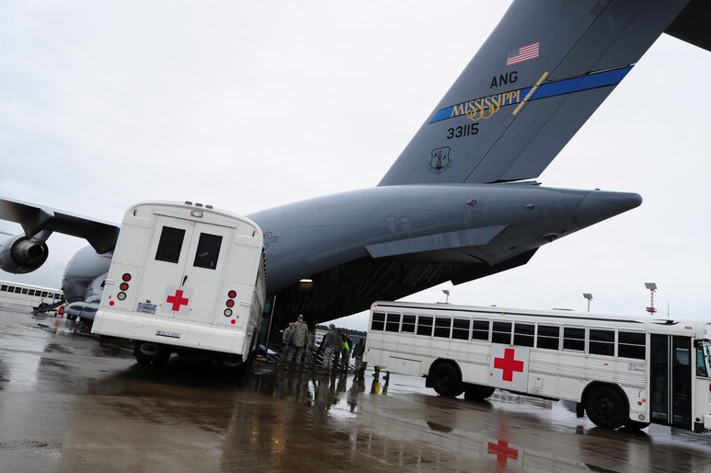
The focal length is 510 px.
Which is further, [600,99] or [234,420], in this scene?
[600,99]

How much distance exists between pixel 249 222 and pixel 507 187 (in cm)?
657

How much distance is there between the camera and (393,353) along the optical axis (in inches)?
600

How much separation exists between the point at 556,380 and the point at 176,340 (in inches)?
343

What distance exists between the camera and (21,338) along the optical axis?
13.8m

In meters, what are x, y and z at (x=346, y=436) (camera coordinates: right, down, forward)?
(-0.11, 2.33, 5.99)

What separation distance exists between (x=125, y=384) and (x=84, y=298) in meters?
22.5

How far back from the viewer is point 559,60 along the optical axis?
12.2 metres

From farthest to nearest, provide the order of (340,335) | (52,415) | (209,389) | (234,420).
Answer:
(340,335) → (209,389) → (234,420) → (52,415)

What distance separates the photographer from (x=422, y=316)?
1482 cm

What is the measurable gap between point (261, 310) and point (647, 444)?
9158 millimetres

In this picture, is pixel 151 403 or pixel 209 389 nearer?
pixel 151 403

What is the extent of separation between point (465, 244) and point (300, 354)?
260 inches

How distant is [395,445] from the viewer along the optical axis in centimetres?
584

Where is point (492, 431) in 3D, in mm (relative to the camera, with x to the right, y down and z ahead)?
(2173, 3085, 8170)

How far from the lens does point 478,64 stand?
13978mm

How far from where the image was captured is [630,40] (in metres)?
11.2

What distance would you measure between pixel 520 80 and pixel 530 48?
845 mm

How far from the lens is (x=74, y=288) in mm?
27177

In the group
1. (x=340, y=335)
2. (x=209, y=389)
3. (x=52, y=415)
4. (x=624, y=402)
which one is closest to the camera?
(x=52, y=415)

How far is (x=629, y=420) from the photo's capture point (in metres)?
11.4

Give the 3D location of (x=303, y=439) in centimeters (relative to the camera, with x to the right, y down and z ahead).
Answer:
(-56, 217, 550)

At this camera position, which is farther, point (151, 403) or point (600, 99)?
point (600, 99)
